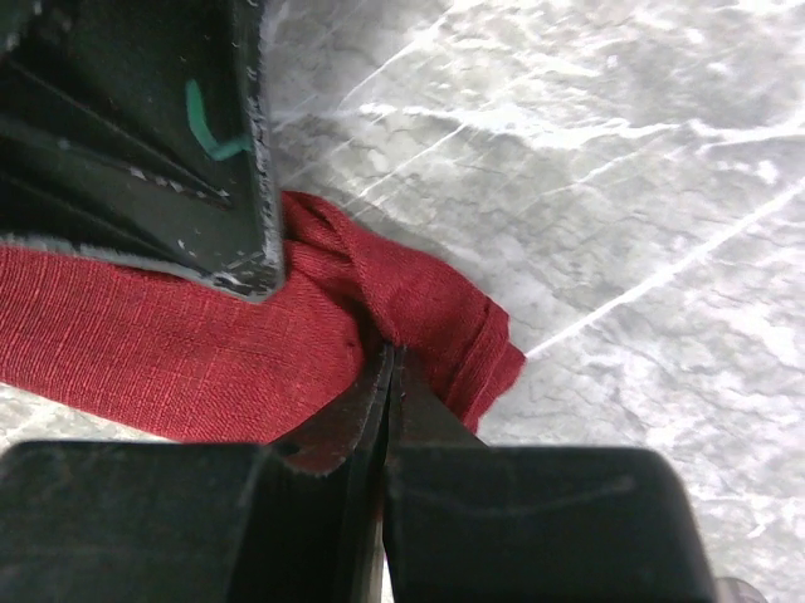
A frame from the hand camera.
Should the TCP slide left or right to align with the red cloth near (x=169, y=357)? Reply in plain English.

The lateral correction needed for the red cloth is to the left.

